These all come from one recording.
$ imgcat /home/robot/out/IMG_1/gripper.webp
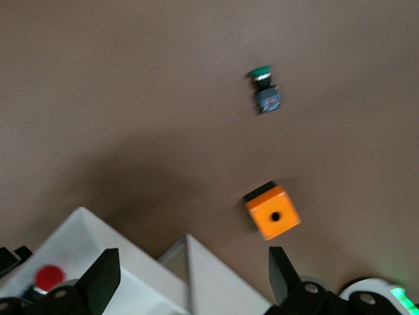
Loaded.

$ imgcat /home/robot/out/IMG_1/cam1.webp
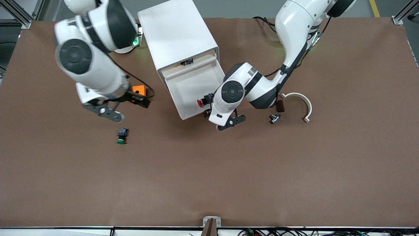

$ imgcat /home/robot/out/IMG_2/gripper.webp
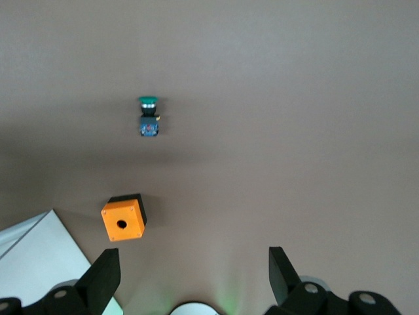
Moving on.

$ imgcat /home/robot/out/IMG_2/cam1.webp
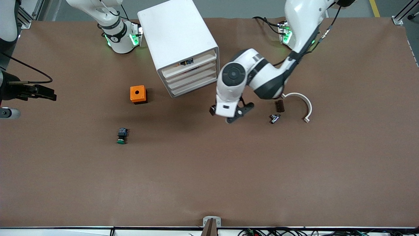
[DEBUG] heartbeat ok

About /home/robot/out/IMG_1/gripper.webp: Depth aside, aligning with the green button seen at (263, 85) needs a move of 10.8 centimetres right and 15.6 centimetres up.
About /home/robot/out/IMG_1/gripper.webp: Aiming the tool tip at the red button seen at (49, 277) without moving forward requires 21.1 centimetres left and 12.4 centimetres down.
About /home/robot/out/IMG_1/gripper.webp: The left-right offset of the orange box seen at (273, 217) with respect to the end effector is 13.5 centimetres right.
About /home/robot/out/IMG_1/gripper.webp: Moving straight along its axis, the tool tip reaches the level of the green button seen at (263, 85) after 31.2 centimetres.
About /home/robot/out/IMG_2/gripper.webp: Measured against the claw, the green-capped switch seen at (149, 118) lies left.
